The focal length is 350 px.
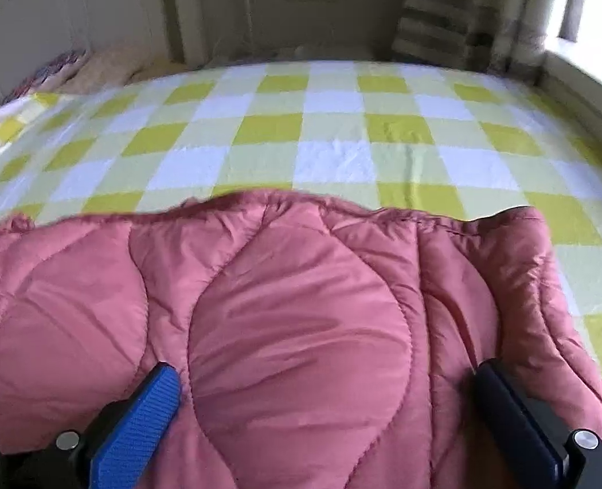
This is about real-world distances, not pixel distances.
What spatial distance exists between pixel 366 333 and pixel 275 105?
0.970ft

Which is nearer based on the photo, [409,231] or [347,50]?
[409,231]

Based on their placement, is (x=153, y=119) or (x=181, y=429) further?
(x=153, y=119)

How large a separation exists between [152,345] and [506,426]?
11.6 cm

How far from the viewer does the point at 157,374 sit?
0.305 ft

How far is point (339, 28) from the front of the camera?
1129mm

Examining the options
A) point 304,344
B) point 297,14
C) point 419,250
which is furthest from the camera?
point 297,14

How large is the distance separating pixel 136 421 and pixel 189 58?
56.66 inches

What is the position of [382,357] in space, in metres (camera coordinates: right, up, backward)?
(0.025, -0.035, -0.105)

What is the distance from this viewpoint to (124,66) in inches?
44.39

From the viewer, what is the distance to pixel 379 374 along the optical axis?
0.332ft

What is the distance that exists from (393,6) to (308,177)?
1.188 m

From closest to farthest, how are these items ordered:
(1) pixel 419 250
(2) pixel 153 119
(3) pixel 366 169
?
(1) pixel 419 250 → (3) pixel 366 169 → (2) pixel 153 119

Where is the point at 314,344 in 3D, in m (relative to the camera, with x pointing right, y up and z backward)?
(0.004, -0.031, -0.108)

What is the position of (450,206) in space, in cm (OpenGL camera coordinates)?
(9.9, 2.7, -22.3)

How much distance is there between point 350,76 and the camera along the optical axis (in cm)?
40.5

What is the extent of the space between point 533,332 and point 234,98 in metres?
0.365

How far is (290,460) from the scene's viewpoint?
8.3 cm

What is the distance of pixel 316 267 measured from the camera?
4.98 inches

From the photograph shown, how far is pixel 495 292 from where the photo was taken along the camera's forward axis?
123mm

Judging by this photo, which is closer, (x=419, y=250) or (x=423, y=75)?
(x=419, y=250)

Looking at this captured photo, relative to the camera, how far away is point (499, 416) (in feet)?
0.254

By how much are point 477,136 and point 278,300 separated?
275 mm
